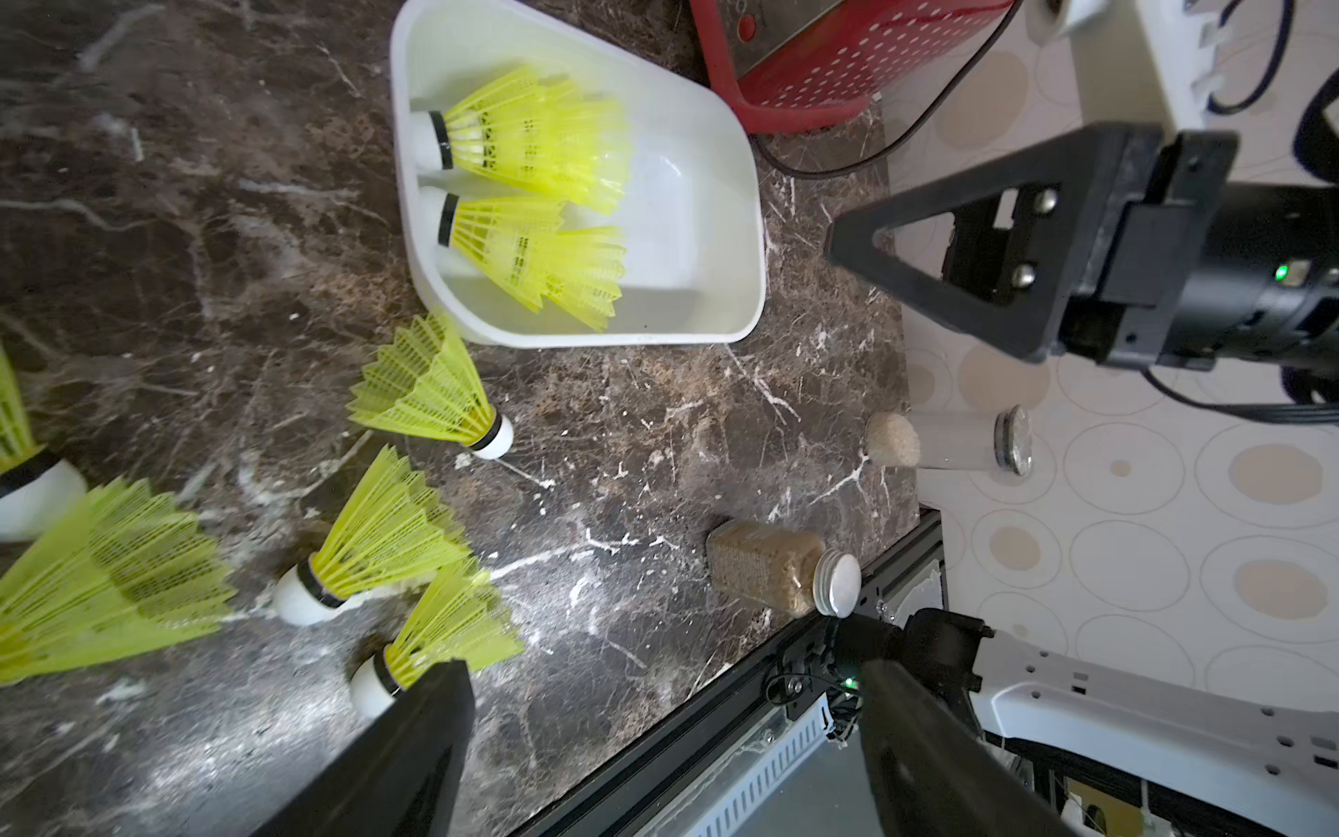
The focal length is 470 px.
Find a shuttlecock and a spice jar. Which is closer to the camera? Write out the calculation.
Shuttlecock: pixel (397, 536), depth ≈ 21.0 cm
Spice jar: pixel (769, 565), depth ≈ 34.8 cm
Compare the depths: 21.0 < 34.8
Answer: shuttlecock
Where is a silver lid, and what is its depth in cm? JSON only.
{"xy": [1011, 423], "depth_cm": 46.9}
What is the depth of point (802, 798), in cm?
47.4
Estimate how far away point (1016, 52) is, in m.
0.572
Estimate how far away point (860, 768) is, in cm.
55.0
